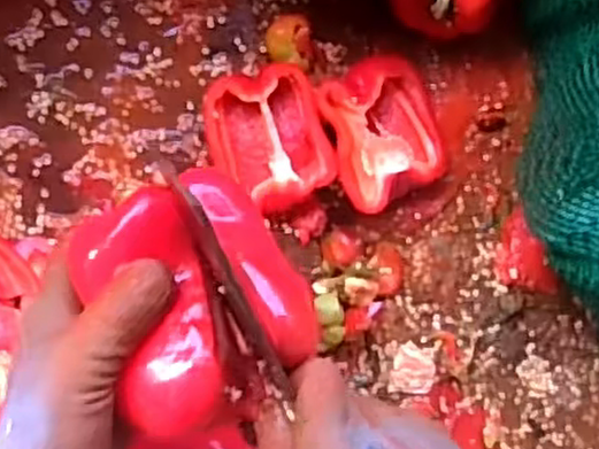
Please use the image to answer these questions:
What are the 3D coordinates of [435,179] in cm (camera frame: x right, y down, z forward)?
(9.2, -3.0, 56.5)

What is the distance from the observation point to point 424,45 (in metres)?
0.589

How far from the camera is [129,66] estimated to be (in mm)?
536

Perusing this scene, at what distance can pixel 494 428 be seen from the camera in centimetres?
59.0

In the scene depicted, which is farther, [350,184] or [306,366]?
[350,184]

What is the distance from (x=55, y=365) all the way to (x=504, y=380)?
36.1 centimetres

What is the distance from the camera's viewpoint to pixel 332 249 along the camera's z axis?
1.842ft

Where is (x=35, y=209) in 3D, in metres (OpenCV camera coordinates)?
(-0.167, -0.009, 0.522)

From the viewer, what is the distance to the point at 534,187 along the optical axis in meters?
0.534

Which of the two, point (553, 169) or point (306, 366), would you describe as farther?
point (553, 169)

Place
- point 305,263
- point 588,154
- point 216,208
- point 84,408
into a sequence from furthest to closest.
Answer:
point 305,263 > point 588,154 > point 216,208 > point 84,408

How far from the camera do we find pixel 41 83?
1.725 feet

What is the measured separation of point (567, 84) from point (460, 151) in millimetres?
108

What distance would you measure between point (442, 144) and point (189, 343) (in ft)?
0.945

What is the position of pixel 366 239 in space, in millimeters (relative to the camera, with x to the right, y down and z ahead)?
(46, 10, 575)

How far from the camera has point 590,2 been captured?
19.76 inches

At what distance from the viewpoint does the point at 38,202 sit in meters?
0.523

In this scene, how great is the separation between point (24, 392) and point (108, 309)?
49 mm

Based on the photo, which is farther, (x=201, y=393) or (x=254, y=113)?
(x=254, y=113)

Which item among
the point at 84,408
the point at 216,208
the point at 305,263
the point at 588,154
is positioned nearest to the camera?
the point at 84,408

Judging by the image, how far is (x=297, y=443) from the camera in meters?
0.350

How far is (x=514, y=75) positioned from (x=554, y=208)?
0.383 ft
